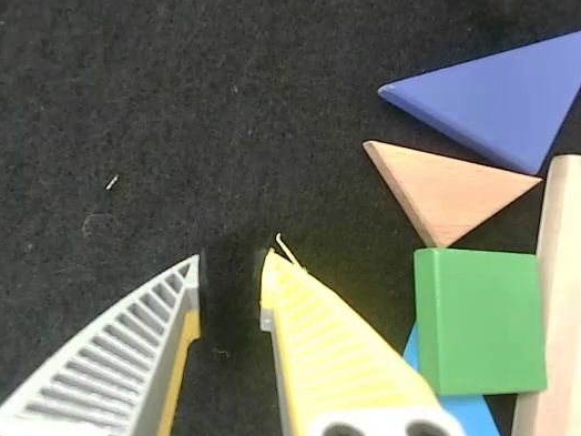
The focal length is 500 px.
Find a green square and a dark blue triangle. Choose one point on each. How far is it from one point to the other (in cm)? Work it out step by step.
Green square: at (478, 317), depth ≈ 12.9 cm
Dark blue triangle: at (501, 102), depth ≈ 13.7 cm
Gap across the image ≈ 5.7 cm
Depth gap = 13.7 − 12.9 = 0.8 cm
Distance = √(gap across the image² + depth gap²) = √(5.7² + 0.8²) = 5.8 cm
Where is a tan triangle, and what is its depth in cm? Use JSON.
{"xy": [445, 191], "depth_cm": 13.3}
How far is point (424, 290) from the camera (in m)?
0.133
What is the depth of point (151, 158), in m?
0.136
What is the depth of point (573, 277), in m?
0.136
